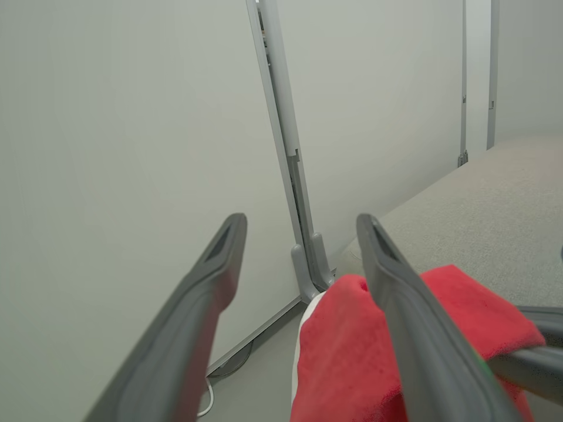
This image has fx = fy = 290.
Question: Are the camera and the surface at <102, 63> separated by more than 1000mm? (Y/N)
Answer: N

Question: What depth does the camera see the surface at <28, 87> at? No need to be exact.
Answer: 43cm

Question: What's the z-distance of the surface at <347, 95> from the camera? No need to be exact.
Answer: 81cm

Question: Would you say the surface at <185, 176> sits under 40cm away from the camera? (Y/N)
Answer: N

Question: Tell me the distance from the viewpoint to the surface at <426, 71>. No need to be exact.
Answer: 103cm

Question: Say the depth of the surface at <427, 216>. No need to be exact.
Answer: 56cm

